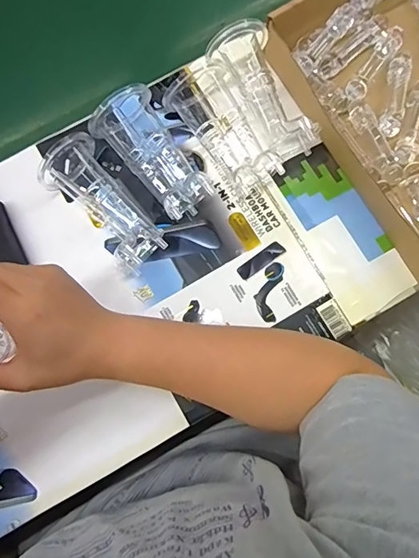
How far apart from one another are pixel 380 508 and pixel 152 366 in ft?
0.61

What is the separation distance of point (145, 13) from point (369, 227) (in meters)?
0.49

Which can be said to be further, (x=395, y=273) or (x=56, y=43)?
(x=56, y=43)

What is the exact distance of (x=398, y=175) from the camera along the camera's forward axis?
451mm

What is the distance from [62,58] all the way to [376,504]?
2.312 ft

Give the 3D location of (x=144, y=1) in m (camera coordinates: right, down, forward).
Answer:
(-0.097, -0.412, 0.666)

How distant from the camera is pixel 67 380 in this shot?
12.81 inches

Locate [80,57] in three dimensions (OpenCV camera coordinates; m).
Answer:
(-0.197, -0.338, 0.685)

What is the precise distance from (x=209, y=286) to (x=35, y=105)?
473 mm

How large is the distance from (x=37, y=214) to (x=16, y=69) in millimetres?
330

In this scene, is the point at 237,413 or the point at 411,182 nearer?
the point at 237,413

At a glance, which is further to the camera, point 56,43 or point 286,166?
point 56,43

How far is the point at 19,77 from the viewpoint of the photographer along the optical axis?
0.68 metres

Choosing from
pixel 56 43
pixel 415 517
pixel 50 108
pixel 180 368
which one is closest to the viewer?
pixel 415 517

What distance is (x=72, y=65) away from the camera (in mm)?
691

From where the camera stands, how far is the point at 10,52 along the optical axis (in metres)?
0.65

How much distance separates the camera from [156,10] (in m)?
0.68

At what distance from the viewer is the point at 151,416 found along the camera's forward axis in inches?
16.71

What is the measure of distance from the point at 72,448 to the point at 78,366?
0.14 metres

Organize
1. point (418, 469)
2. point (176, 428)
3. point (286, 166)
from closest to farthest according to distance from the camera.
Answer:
point (418, 469) → point (176, 428) → point (286, 166)

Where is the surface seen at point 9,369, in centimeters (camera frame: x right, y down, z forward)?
(-13.7, 6.2, 30.7)

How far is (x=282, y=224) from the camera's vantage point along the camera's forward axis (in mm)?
460

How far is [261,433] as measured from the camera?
0.52 meters
